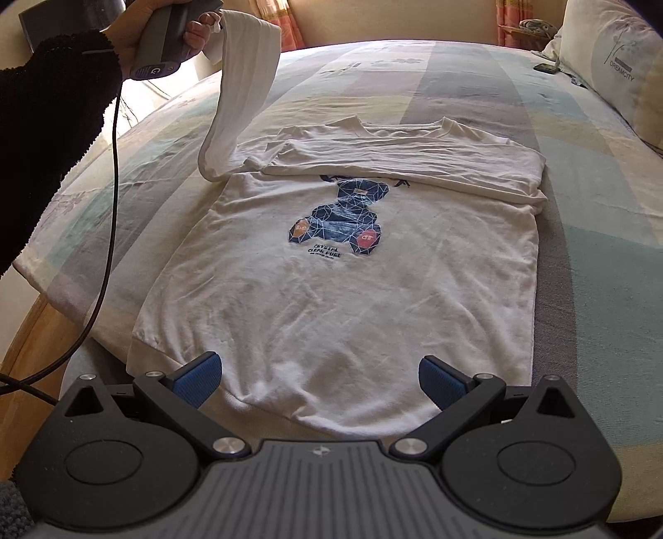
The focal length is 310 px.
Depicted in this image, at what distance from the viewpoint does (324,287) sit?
0.285 m

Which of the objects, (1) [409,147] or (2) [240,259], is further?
(1) [409,147]

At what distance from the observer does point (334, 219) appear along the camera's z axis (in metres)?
0.342

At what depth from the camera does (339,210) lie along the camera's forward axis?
0.348 metres

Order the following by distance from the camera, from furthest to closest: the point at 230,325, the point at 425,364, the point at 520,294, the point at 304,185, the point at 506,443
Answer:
the point at 304,185
the point at 230,325
the point at 520,294
the point at 425,364
the point at 506,443

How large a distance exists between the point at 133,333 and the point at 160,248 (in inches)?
5.65

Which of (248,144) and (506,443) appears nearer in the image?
(506,443)

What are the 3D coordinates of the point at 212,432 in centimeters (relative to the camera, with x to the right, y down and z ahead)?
(-2.5, 3.4, 6.2)

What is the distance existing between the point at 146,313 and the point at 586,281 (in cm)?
47.4

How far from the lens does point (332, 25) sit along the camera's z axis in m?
1.856

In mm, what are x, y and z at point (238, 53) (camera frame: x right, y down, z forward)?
(-106, -296, 303)

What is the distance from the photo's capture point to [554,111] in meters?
0.428

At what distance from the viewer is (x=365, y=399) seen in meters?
0.215

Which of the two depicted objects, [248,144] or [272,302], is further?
[248,144]

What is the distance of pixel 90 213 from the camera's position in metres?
0.580

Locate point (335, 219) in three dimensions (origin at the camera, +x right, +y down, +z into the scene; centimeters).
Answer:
(1.6, -7.3, 34.2)

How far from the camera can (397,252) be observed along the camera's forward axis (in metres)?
0.290

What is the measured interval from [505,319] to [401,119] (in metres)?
0.405

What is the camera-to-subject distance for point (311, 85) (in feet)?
2.306

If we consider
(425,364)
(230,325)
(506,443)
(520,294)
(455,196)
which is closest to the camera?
(506,443)

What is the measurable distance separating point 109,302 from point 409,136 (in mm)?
507

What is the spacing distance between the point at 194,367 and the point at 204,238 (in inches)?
11.88

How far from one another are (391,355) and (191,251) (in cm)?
27.5
